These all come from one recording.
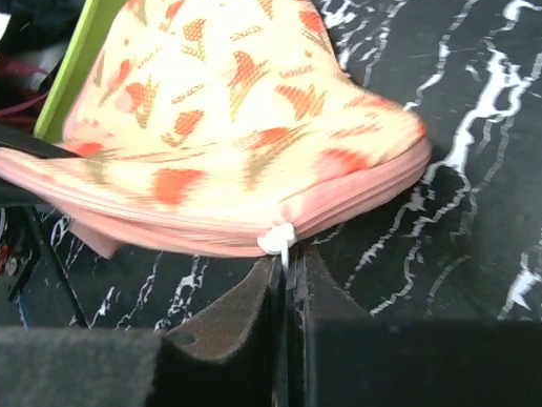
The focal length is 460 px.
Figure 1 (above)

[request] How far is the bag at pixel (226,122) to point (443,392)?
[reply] Close to 9 inches.
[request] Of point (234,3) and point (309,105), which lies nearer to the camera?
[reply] Point (309,105) is closest.
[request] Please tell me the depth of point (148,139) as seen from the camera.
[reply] Approximately 11 inches.
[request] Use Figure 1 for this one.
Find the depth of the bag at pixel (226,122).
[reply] The camera is 10 inches from the bag at pixel (226,122).
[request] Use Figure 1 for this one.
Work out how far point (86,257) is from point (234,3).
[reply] About 11 inches, straight-line.
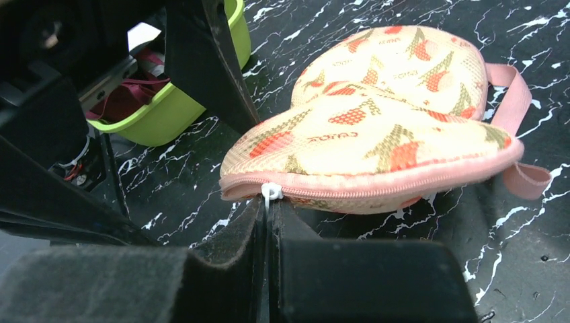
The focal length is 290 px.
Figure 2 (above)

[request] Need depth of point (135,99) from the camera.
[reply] Point (135,99) sits about 14 inches away.
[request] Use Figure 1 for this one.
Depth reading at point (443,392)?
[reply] Close to 1 inch.
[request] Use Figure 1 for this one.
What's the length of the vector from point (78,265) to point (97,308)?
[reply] I get 2 inches.
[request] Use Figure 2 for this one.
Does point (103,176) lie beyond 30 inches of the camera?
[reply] Nope
